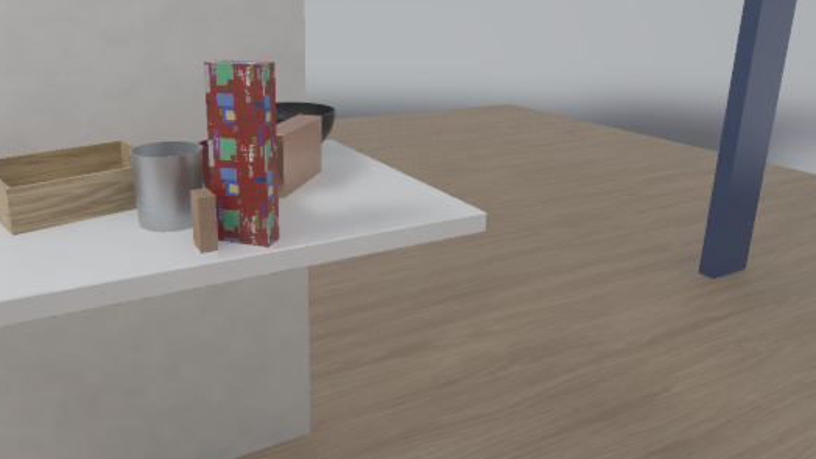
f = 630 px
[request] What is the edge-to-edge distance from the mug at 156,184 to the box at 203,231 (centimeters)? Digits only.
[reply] 5.1
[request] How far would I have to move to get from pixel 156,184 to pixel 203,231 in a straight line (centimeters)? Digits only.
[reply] 10.2
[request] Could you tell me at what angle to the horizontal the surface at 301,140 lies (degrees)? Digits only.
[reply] 90
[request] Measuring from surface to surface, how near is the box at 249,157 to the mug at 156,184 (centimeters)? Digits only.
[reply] 4.4
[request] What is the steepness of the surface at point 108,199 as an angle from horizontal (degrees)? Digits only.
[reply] 90
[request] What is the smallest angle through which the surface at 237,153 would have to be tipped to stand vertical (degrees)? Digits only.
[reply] 0
